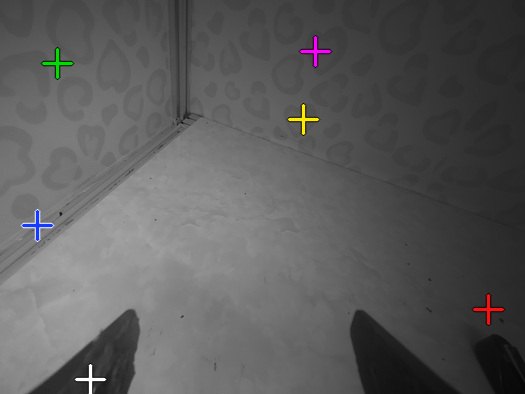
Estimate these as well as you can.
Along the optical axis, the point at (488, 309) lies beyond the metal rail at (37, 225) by 0.045 m.
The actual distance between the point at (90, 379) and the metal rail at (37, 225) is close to 0.362 m.
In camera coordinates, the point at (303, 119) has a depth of 0.515 m.
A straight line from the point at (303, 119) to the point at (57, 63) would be 0.440 m long.
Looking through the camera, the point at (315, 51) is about 0.436 m away.
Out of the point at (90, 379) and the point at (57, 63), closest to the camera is the point at (90, 379).
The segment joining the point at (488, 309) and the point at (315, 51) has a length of 0.471 m.
